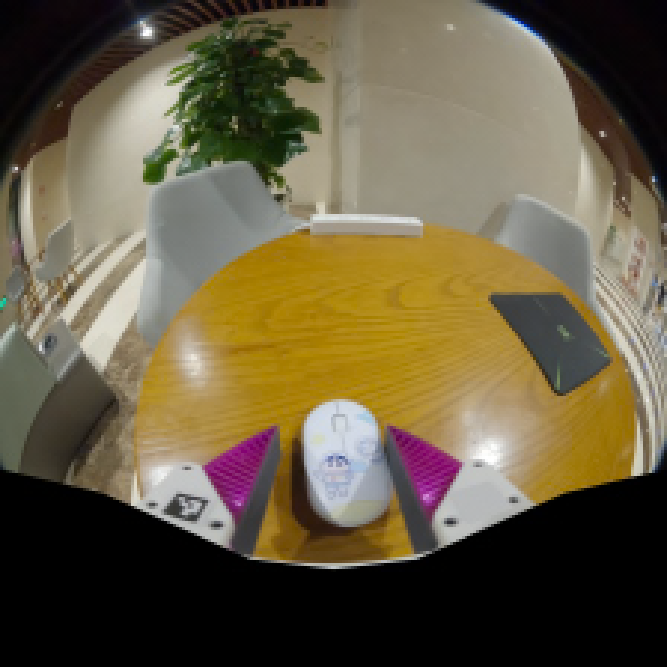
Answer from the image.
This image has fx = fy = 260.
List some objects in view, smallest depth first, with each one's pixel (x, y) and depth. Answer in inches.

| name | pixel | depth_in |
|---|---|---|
| white rectangular box | [323, 224] | 19.2 |
| gray chair | [200, 221] | 33.1 |

